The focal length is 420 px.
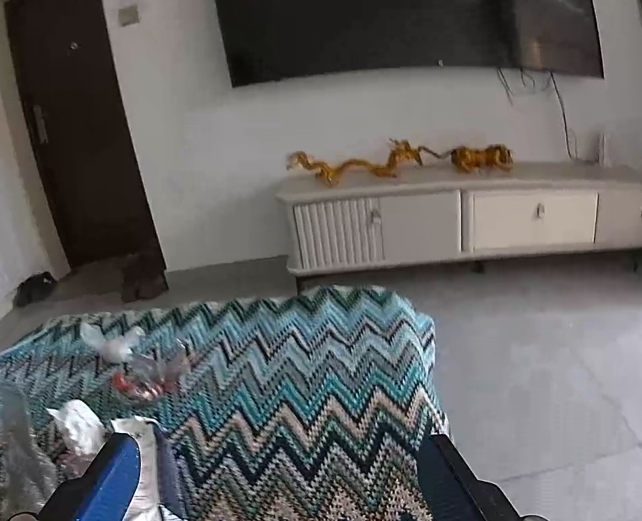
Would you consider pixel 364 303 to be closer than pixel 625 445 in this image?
Yes

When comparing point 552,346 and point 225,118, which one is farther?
point 225,118

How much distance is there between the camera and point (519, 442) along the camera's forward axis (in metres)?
0.822

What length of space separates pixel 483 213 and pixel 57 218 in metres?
2.513

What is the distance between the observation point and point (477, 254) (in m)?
1.511

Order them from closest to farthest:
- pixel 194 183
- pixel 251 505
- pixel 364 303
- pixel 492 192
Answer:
pixel 251 505, pixel 364 303, pixel 492 192, pixel 194 183

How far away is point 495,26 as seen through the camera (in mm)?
1402

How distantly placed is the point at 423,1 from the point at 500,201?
83.4 centimetres

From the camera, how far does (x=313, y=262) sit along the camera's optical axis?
151.0 centimetres

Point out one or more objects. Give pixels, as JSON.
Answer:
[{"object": "white printed packet", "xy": [145, 498]}, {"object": "clear red-marked wrapper", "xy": [149, 376]}]

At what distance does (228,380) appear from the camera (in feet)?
1.357

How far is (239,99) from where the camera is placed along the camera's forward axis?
1.552 m

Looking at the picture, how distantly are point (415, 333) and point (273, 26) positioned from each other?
4.541 ft

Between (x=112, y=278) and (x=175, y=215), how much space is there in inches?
29.13

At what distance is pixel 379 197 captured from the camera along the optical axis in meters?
1.424

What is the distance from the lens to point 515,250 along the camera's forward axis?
149.8 centimetres

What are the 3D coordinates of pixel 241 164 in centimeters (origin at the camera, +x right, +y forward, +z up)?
(-31.5, 165.6, 39.7)

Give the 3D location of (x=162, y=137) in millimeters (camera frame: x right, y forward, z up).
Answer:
(-650, 1626, 539)
